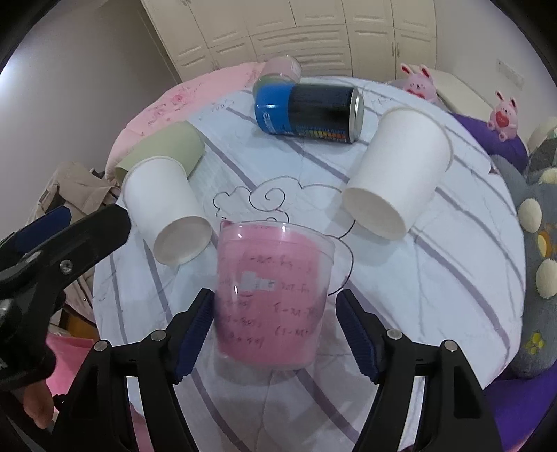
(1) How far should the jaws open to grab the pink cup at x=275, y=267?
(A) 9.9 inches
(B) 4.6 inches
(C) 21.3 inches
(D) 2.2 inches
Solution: (D) 2.2 inches
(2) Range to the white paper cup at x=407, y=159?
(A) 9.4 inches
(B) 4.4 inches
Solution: (B) 4.4 inches
